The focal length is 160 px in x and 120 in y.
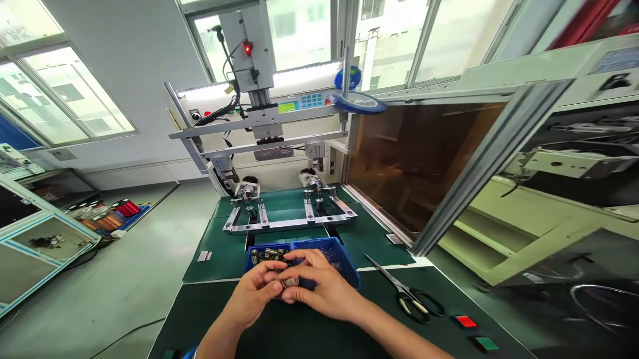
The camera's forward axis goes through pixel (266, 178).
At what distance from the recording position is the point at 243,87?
0.329 m

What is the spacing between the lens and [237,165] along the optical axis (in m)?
0.696

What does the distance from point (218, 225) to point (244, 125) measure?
20.01 inches

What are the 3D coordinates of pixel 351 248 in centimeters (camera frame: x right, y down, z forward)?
(23.5, 25.8, 43.4)

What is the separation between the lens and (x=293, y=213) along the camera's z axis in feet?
2.040

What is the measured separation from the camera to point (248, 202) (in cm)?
59.4

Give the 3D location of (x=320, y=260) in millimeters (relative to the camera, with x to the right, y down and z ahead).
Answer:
(96, 192, 277)

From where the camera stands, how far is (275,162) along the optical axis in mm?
666

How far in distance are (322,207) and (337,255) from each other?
231 millimetres

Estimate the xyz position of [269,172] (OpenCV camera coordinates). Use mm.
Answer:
(14, -38, 702)

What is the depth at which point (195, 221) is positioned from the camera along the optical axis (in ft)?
6.193

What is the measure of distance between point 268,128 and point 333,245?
44.4cm

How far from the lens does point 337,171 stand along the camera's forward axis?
2.333ft

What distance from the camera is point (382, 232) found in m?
0.466

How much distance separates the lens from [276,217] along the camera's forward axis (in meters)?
0.649
